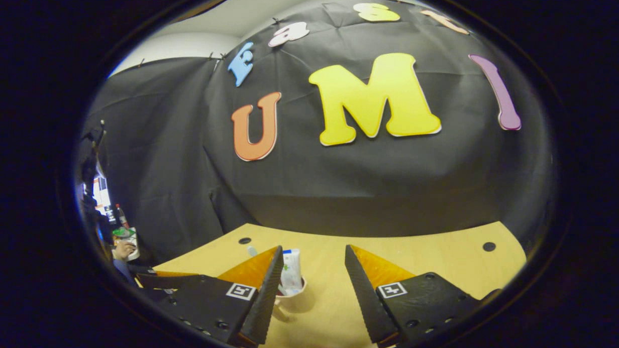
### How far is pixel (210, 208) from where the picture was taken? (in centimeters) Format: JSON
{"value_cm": 84}

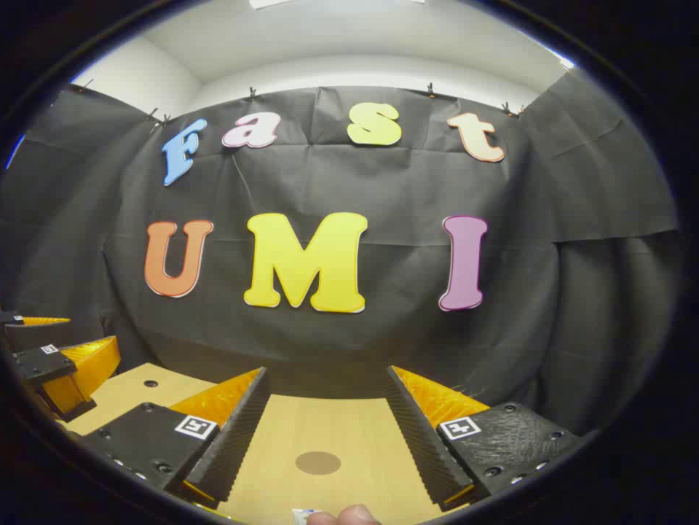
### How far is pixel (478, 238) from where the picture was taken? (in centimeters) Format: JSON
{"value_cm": 63}

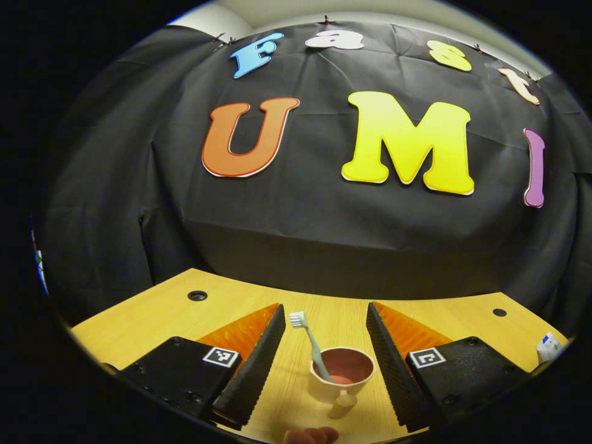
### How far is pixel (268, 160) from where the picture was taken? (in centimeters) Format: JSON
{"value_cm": 47}

